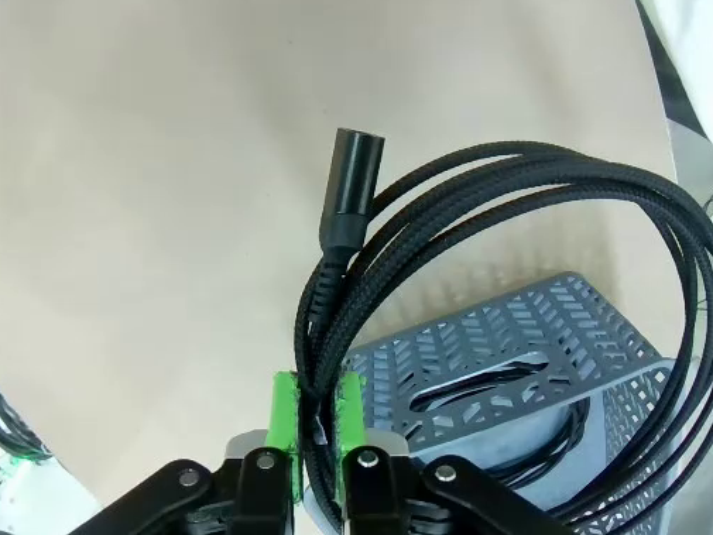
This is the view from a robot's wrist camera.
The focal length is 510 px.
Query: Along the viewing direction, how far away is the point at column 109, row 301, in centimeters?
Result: Its depth is about 34.6 cm.
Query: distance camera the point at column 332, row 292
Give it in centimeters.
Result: About 13.4 cm.
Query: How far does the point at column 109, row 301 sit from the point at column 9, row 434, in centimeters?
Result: Roughly 43.9 cm in a straight line.
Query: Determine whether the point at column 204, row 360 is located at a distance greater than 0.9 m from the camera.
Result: no
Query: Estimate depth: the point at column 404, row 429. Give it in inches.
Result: The depth is 10.5 in.
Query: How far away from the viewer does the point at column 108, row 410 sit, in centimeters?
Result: It's 39.4 cm away.
